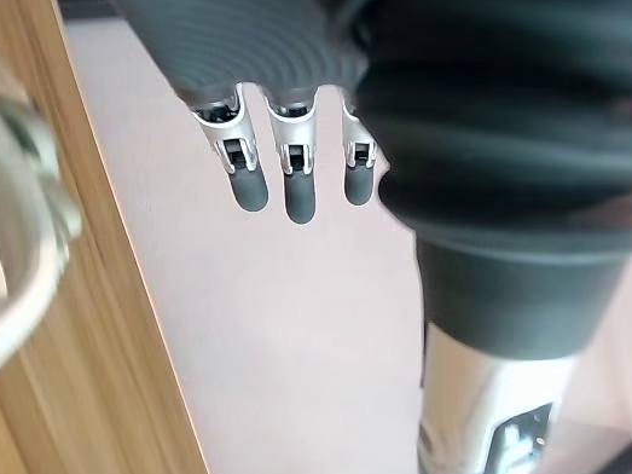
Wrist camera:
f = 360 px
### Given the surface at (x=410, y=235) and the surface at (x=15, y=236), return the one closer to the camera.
The surface at (x=15, y=236).

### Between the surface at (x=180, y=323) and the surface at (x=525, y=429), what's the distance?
About 0.183 meters.

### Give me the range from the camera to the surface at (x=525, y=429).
About 0.072 meters.

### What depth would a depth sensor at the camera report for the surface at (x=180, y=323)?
About 0.210 meters.

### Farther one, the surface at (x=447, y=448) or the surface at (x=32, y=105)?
The surface at (x=32, y=105).

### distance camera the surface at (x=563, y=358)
About 0.062 meters.

